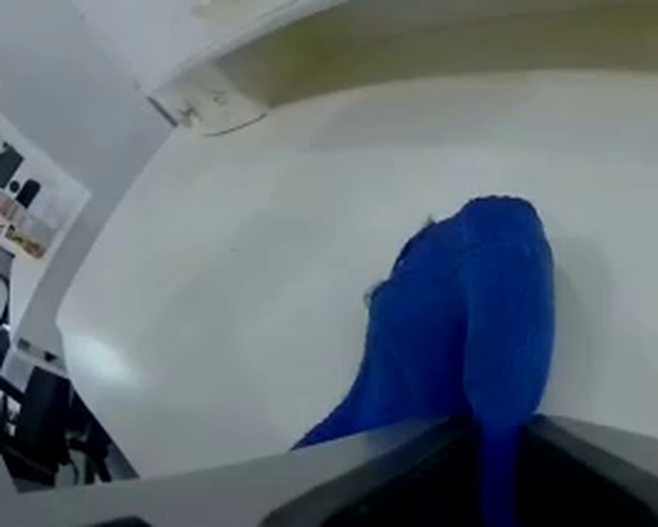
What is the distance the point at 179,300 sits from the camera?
1.022ft

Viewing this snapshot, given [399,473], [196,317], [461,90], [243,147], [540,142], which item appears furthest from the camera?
[243,147]

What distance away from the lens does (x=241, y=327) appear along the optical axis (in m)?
0.24

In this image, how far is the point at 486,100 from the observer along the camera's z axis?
0.20 metres

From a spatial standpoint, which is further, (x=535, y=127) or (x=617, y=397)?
(x=535, y=127)

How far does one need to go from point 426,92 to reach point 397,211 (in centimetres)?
10.4

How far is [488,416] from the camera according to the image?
9.5 cm

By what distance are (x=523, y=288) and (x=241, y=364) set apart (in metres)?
0.17

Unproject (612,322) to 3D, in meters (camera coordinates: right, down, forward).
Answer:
(0.097, 0.023, 0.105)

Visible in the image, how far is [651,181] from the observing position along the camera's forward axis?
0.11m

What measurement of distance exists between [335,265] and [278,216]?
3.18 inches

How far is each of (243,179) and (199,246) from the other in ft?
0.22

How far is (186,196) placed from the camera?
1.353 ft

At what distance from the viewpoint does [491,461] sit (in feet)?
0.30

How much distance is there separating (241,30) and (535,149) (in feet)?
0.76

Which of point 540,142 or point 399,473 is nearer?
point 399,473

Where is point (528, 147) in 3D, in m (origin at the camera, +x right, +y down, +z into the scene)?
(0.097, -0.061, 0.166)

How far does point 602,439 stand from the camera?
7.1 cm

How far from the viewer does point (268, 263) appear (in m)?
0.26

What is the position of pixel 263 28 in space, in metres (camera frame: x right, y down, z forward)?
(-0.056, -0.160, 0.250)

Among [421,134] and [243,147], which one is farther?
[243,147]

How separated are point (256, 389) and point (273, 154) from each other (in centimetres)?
20.1

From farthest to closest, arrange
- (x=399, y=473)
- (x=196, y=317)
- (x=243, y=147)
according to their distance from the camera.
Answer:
(x=243, y=147), (x=196, y=317), (x=399, y=473)
